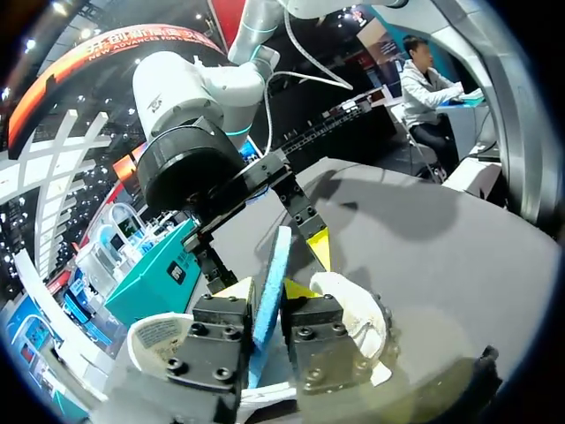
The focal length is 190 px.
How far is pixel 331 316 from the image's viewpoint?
2.83 inches

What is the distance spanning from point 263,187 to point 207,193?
4.7 centimetres

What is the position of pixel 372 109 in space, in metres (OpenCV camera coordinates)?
(1.282, -1.358, 1.968)

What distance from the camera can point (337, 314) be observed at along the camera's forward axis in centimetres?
7.2

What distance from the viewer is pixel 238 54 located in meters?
0.37

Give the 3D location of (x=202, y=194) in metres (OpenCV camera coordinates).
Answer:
(-0.059, -0.013, 0.142)

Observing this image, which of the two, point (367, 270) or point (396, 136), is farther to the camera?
point (396, 136)

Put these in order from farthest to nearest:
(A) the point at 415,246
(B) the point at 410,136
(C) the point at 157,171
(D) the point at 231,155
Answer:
(B) the point at 410,136, (A) the point at 415,246, (D) the point at 231,155, (C) the point at 157,171

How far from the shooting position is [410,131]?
3.549ft

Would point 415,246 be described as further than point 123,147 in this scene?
No

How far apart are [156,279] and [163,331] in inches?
12.96

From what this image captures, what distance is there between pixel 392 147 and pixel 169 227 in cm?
562.1

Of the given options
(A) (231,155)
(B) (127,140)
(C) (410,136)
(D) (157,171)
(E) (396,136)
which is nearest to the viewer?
(D) (157,171)

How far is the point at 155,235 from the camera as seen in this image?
4.56 metres

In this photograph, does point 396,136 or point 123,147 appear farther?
point 123,147

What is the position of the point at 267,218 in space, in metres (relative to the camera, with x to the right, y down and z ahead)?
(-0.031, 0.023, 0.619)

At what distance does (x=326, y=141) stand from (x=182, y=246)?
2.07m

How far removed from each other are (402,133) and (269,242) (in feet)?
9.63

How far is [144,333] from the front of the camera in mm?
85

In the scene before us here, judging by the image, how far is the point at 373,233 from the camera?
0.27 m

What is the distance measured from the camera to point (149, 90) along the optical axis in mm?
150

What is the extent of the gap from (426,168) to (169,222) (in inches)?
230.51

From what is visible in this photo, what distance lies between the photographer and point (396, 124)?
246.4 centimetres
